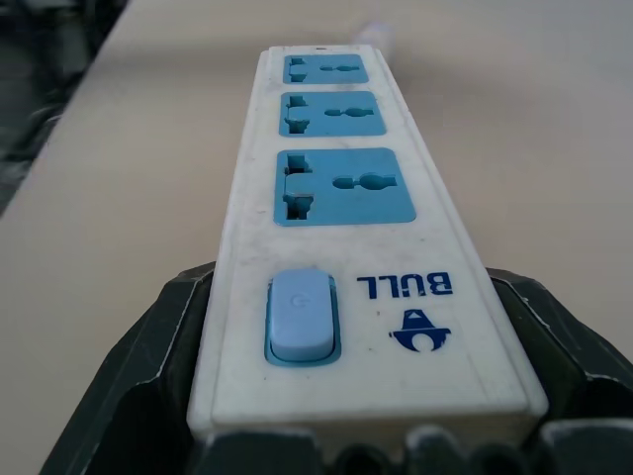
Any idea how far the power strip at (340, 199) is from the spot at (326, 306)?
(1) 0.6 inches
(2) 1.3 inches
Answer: 2
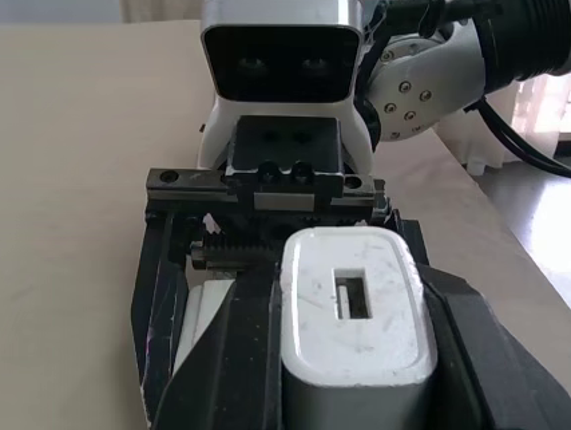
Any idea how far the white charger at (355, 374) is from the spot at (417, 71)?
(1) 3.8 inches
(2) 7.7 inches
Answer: 2
